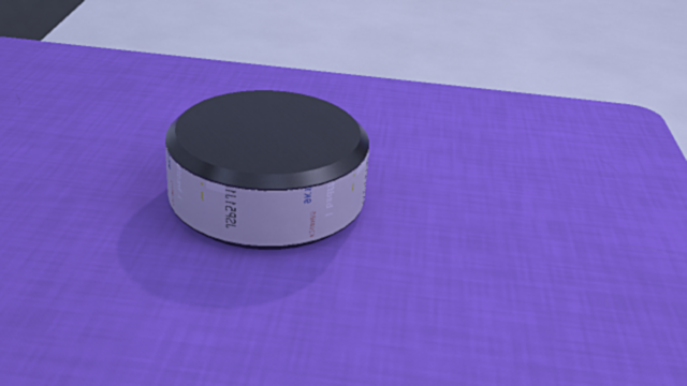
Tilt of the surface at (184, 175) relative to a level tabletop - 89°
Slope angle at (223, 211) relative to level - 90°
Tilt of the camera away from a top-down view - 59°
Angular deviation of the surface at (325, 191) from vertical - 0°
